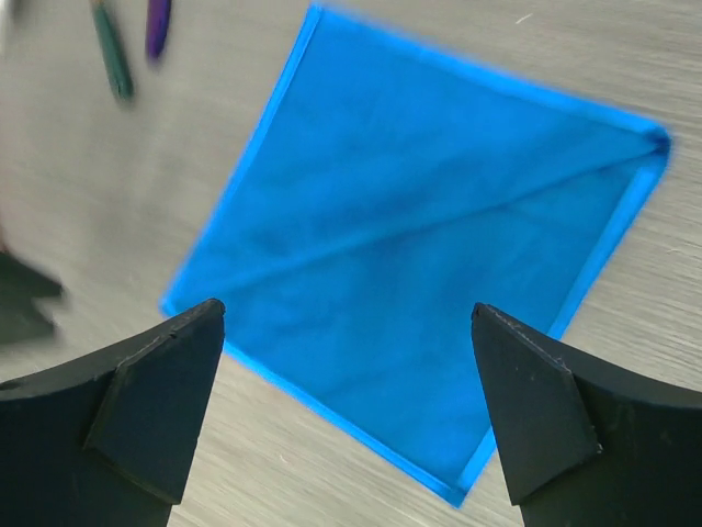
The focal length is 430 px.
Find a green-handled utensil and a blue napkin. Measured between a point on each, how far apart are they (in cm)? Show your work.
Green-handled utensil: at (113, 54), depth ≈ 32.9 cm
Blue napkin: at (412, 183), depth ≈ 27.7 cm
Difference in the image plane ≈ 25.0 cm
Depth difference = 32.9 - 27.7 = 5.2 cm
Total distance = sqrt(difference in the image plane^2 + depth difference^2) = sqrt(25.0^2 + 5.2^2) = 25.5 cm
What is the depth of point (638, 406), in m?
0.06
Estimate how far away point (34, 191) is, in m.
0.36
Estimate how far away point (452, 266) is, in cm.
27.1
